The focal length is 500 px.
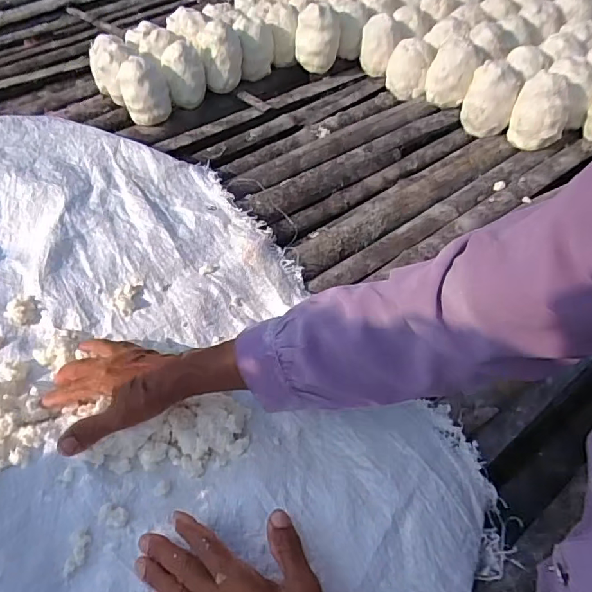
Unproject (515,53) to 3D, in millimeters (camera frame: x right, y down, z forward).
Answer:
(353, -395, 827)

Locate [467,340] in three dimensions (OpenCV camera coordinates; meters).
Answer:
(0.114, 0.029, 0.352)

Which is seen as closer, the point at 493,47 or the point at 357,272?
the point at 357,272

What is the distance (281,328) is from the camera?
439 mm

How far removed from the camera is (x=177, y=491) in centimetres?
48.4

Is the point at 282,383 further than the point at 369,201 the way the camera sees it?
No

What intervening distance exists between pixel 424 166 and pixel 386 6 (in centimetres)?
34.7

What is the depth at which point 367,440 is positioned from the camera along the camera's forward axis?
49.1 centimetres

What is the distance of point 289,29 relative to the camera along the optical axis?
90.2cm

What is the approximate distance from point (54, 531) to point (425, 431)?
1.175 feet

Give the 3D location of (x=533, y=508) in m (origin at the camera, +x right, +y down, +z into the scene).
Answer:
(0.217, 0.196, 0.499)

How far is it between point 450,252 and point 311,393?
0.547ft

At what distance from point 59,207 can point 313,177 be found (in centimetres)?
37.3

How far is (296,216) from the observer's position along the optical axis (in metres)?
0.733

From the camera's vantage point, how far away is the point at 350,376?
0.416 metres

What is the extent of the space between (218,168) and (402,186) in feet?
0.941

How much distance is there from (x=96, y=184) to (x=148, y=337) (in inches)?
10.53

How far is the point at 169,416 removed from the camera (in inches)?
19.98

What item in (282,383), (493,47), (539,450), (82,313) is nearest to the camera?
(282,383)

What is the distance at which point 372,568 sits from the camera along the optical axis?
0.427 meters

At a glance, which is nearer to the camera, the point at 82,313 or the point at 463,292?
the point at 463,292

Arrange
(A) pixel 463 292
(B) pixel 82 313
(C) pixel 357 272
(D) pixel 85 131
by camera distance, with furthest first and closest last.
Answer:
(D) pixel 85 131 > (C) pixel 357 272 > (B) pixel 82 313 > (A) pixel 463 292

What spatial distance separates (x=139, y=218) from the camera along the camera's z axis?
68.1 cm
